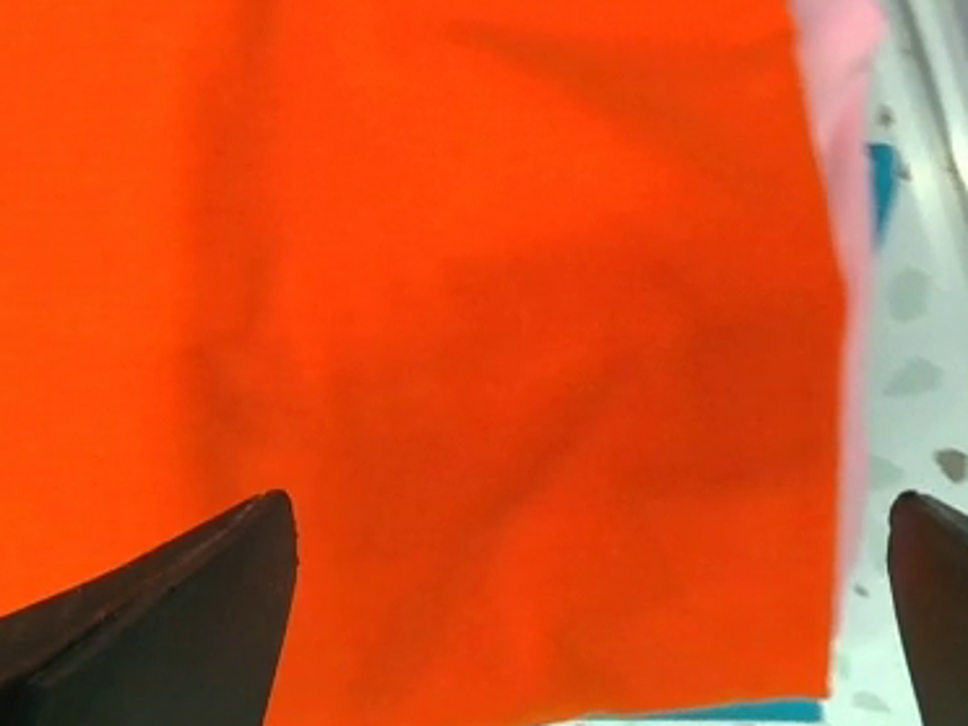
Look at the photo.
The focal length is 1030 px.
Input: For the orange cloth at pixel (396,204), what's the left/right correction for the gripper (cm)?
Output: 4.7 to the left
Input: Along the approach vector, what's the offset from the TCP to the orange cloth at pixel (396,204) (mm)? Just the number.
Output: 107
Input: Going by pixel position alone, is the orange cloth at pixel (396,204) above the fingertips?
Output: yes
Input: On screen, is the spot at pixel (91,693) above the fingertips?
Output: no
